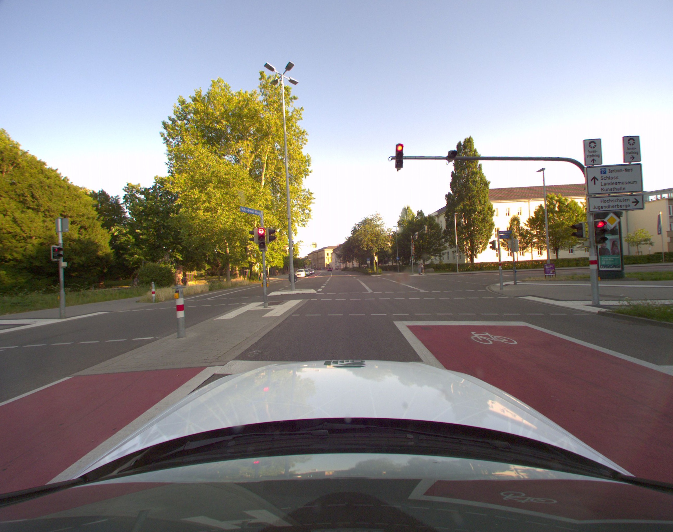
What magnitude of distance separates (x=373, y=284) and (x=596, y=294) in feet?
42.5

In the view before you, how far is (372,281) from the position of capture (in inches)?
961

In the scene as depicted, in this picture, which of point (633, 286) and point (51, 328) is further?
point (633, 286)

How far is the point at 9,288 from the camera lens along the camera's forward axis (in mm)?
23111

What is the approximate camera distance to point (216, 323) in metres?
7.49

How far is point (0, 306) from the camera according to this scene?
1287 centimetres

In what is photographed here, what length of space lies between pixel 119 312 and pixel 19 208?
2708 centimetres

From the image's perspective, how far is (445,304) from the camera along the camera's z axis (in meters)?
9.83

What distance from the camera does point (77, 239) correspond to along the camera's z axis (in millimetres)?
27173

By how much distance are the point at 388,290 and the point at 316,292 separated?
4.53 m

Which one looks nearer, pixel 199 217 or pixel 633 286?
pixel 633 286

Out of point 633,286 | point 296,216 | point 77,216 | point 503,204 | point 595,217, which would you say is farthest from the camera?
point 503,204

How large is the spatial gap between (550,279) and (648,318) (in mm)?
14595

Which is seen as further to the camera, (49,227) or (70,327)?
(49,227)

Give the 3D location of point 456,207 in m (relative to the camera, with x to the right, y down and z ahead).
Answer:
(18.65, -9.09, 40.81)

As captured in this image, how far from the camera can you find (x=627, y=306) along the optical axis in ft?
23.2

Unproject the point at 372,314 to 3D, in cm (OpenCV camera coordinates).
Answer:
(98, 155, 784)

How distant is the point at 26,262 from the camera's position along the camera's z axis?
23.8 meters

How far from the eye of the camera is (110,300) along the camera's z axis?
61.3 feet

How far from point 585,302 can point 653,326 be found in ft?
12.0

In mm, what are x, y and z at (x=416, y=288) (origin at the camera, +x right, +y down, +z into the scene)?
(4955, 1589, 16645)

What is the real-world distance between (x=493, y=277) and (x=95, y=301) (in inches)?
1296

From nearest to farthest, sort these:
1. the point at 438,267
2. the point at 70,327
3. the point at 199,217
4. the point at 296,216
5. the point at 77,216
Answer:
the point at 70,327, the point at 199,217, the point at 77,216, the point at 296,216, the point at 438,267
